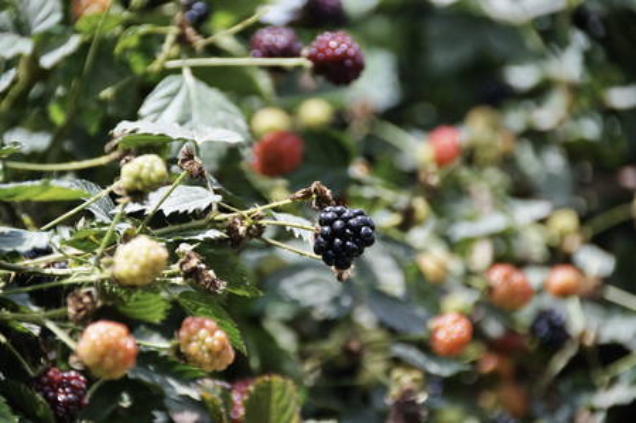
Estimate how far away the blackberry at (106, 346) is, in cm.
175.0
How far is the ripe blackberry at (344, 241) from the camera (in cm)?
178.0
